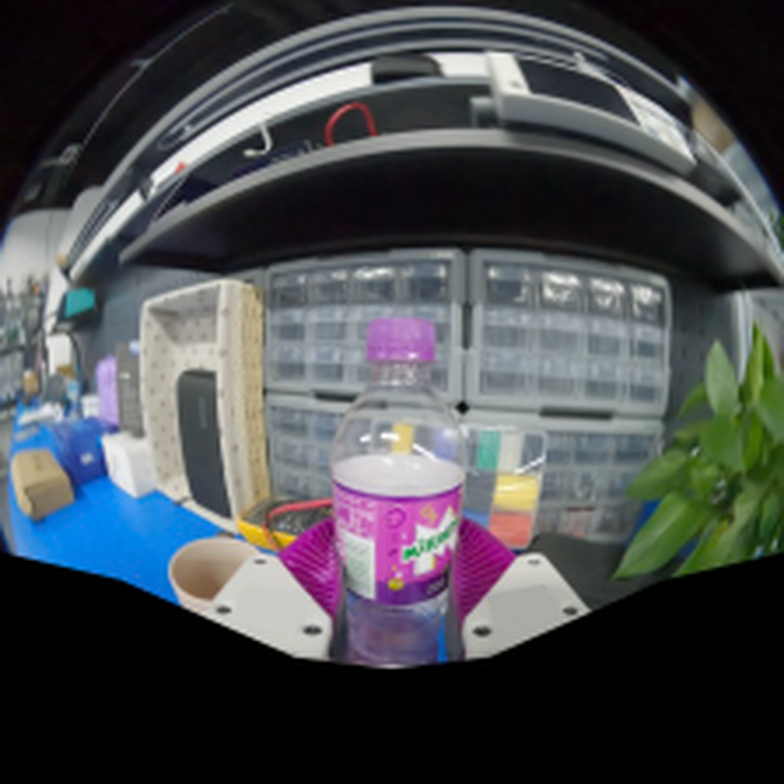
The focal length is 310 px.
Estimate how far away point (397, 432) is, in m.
0.10
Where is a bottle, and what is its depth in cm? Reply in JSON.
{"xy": [397, 453], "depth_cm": 10.0}
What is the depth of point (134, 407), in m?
0.46
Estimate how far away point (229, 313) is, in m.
0.33
